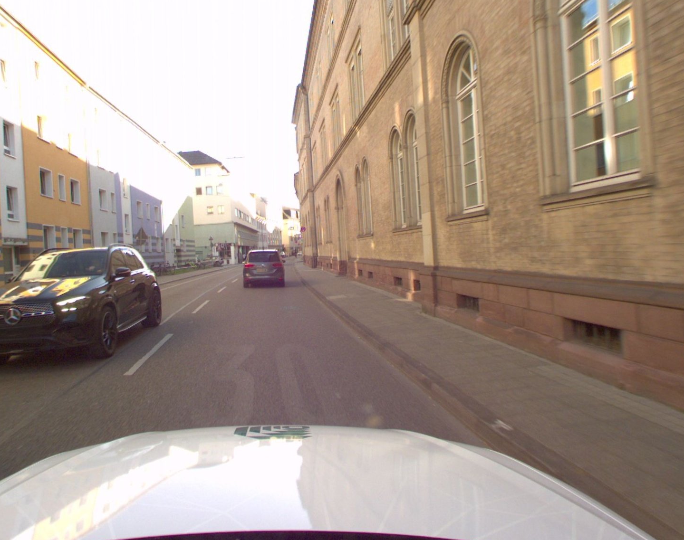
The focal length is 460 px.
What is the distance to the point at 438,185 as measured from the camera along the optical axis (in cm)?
893

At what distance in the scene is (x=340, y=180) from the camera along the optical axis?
71.3ft

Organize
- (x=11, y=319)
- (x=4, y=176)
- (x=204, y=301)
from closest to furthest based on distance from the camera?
(x=11, y=319) → (x=204, y=301) → (x=4, y=176)

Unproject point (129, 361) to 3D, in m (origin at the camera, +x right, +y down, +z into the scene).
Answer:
(-3.04, 1.29, 6.20)

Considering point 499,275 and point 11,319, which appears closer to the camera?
point 11,319

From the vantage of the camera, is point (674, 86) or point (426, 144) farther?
point (426, 144)

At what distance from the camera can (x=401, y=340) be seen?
23.6 feet

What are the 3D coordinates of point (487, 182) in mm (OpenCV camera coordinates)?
(2019, -1258, 7030)

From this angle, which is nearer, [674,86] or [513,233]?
[674,86]

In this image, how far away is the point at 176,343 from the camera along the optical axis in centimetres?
747

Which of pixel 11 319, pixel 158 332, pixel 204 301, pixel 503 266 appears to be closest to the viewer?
pixel 11 319

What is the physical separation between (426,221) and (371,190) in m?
6.69

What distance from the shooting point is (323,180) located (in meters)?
28.8

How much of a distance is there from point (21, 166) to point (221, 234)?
49916 mm

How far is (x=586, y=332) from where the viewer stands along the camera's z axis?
17.9 feet

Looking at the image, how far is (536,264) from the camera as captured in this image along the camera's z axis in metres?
6.02

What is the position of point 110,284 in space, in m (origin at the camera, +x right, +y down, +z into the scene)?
(-3.70, 0.24, 6.86)

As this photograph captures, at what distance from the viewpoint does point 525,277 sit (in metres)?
6.22

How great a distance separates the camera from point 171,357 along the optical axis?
6.44 meters

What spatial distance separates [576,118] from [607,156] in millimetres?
817

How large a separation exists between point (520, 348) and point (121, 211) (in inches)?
1210

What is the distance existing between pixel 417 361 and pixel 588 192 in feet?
8.35

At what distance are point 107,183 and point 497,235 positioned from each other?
28.4 metres
